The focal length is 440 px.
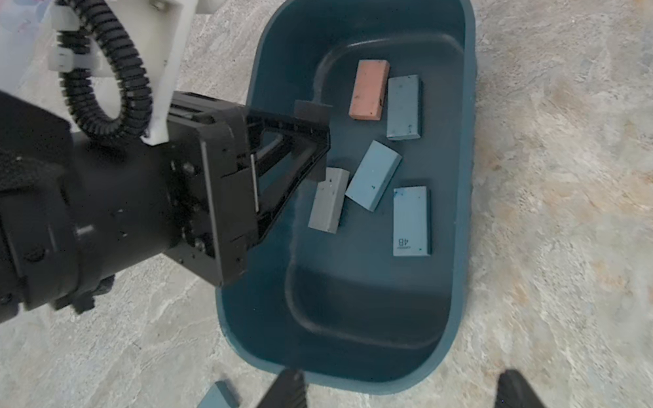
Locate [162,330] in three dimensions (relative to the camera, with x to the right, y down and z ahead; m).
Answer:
(-0.133, 0.096, 0.419)

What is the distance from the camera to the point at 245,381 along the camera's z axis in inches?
14.44

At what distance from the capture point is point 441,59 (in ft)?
1.042

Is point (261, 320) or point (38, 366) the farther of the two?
point (38, 366)

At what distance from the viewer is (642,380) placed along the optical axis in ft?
0.761

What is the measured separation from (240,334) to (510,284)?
0.172m

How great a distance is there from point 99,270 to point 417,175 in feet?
0.654

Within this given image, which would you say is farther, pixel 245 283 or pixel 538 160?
pixel 245 283

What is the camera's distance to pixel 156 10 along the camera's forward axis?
7.37 inches

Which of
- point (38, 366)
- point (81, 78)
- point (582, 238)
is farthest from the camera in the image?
point (38, 366)

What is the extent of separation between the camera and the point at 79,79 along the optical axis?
0.594 feet

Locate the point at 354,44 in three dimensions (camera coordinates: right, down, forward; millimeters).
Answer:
(23, -124, 358)

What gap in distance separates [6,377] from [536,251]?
20.18 inches

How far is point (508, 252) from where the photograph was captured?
278mm

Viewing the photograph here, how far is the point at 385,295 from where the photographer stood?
314 millimetres

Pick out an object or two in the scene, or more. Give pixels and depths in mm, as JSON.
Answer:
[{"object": "grey eraser", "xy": [329, 200], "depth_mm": 336}]

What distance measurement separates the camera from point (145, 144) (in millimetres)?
193

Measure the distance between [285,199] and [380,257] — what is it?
106mm
